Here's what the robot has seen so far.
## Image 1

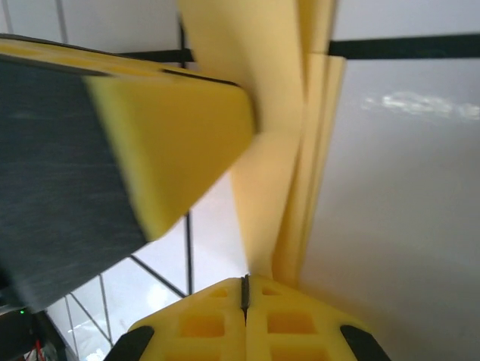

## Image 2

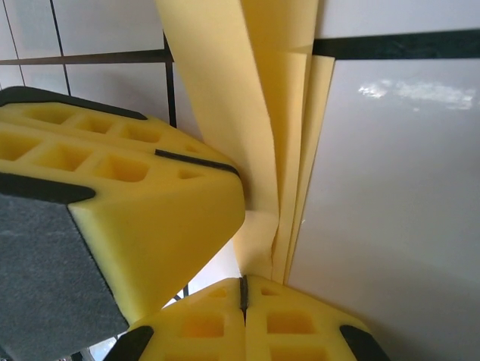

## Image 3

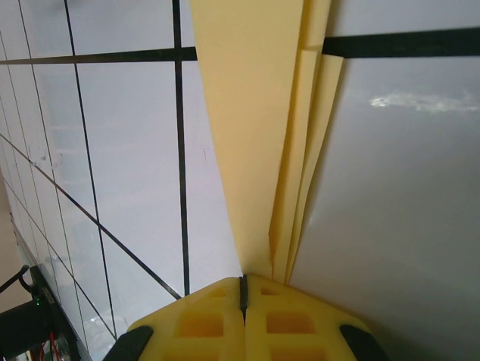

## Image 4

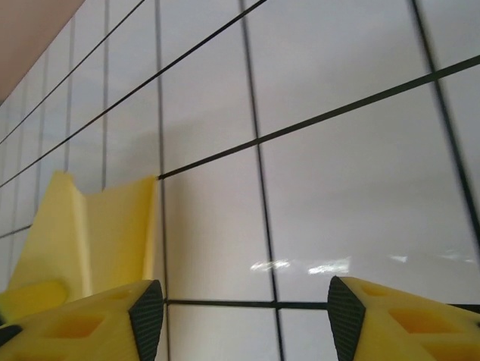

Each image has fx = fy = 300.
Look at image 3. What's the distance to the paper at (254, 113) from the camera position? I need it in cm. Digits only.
7.2

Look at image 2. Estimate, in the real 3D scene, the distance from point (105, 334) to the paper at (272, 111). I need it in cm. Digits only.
6.3

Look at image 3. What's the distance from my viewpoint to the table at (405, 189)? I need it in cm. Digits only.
5.6

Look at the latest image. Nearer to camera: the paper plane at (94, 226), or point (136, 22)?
paper plane at (94, 226)

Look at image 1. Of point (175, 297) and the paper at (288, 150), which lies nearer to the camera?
paper at (288, 150)

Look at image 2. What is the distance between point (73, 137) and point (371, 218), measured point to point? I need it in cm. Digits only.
6.9

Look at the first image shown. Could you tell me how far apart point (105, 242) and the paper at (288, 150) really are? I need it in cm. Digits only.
4.9

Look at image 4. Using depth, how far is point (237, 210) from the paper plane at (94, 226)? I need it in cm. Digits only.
10.0

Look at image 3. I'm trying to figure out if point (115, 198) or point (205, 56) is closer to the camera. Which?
point (205, 56)

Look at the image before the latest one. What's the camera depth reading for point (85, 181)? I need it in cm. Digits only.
19.5

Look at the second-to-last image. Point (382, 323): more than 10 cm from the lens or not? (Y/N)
N

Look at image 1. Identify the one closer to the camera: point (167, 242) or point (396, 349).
point (396, 349)

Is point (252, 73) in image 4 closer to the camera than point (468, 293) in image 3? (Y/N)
N

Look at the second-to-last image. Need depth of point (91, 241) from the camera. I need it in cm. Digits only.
21.8

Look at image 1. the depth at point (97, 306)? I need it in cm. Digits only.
22.9

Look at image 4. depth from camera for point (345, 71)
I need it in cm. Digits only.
16.4

